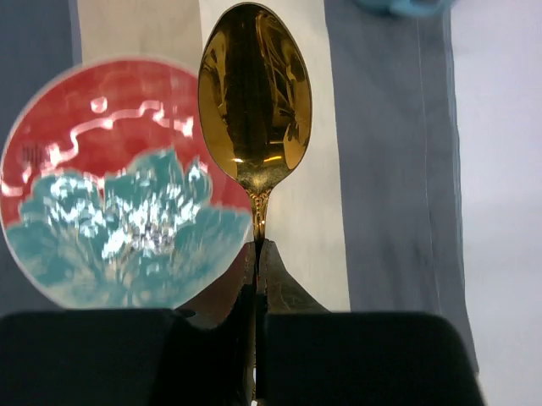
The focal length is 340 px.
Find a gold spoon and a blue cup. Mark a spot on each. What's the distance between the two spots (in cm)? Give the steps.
Gold spoon: at (255, 99), depth ≈ 12.2 cm
Blue cup: at (418, 12), depth ≈ 28.0 cm
Difference in the image plane ≈ 18.1 cm
Depth difference = 28.0 - 12.2 = 15.8 cm
Straight-line distance = √(difference in the image plane² + depth difference²) = √(18.1² + 15.8²) = 24.0 cm
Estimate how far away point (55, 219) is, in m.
0.28
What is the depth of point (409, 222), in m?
0.28
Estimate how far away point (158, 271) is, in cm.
27.6
